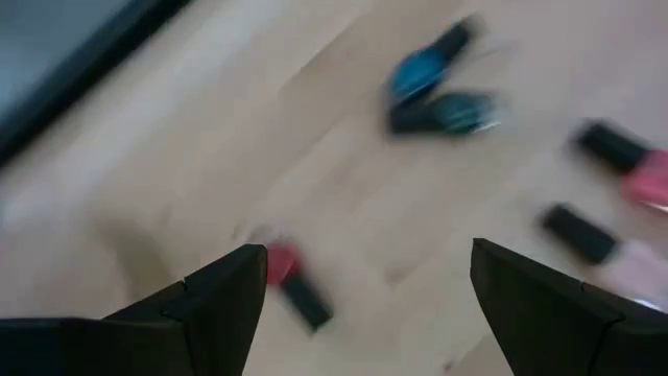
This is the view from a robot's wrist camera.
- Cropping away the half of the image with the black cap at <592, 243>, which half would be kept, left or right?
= left
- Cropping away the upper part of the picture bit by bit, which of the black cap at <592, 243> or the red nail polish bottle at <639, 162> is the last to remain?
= the black cap
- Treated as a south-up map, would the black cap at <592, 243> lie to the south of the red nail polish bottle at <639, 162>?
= no
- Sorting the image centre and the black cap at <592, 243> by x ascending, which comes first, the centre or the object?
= the centre
